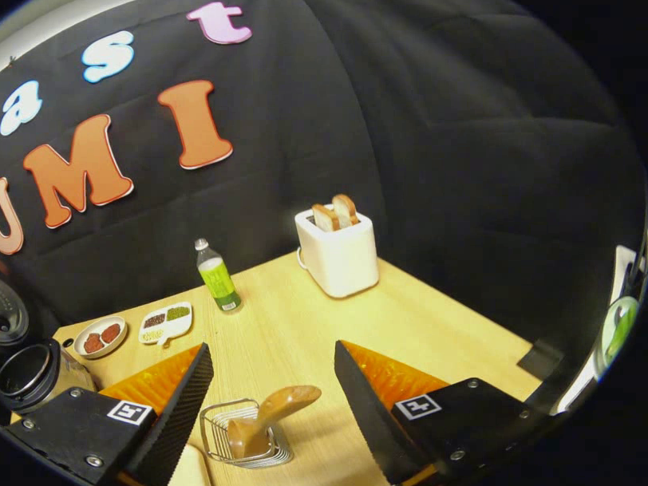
Say whether the spot at [434, 178] is located less than 30 cm from the camera that shot this. -> no
Taking 20 cm as the threshold, is the spot at [96, 88] beyond it from the camera? -> yes
distance from camera to the spot at [175, 344] (cm)? Round it. Leave out the unit. -> 46
What's the distance to the spot at [265, 219] from the camera position (cm)? Round it. Leave out the unit. -> 79
